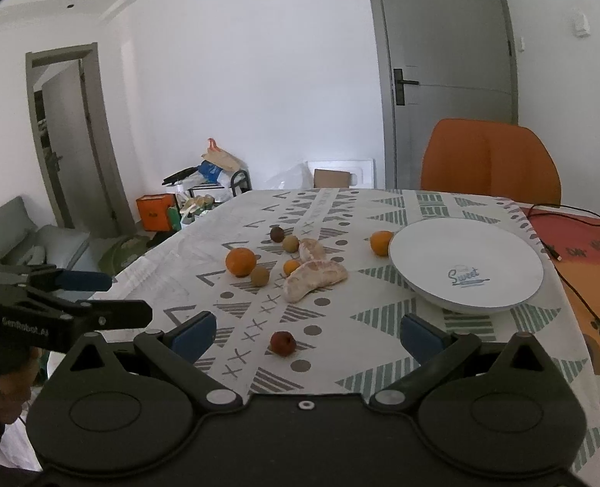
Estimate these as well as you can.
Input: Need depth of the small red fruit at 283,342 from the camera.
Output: 10.5 inches
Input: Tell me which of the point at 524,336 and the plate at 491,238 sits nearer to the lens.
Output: the point at 524,336
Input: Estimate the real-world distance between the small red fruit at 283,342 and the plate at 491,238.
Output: 12.9 inches
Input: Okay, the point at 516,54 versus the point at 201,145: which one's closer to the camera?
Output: the point at 516,54
